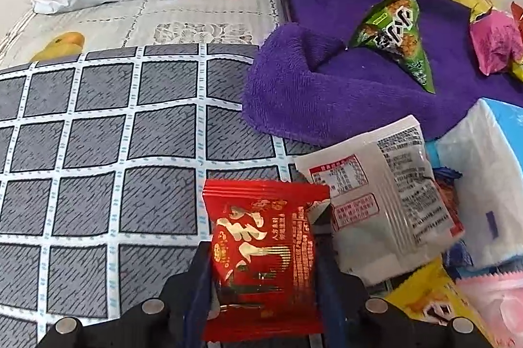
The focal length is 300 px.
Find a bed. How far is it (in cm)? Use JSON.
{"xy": [41, 148], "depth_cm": 14.1}
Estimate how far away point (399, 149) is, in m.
0.13
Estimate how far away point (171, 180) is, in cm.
14.1
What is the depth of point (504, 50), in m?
0.21
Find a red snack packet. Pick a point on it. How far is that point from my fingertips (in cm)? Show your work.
Where the fingertips would meet: at (262, 251), depth: about 13.1 cm
Red snack packet: at (263, 259), depth: about 10.7 cm
Forward = object depth - fingertip depth = 10.7 - 13.1 = -2.4 cm
Right of the fingertips: about 0.0 cm
Down from the fingertips: about -0.3 cm
Total distance = sqrt(forward^2 + right^2 + down^2) = sqrt((-2.4)^2 + 0.0^2 + (-0.3)^2) = 2.4 cm
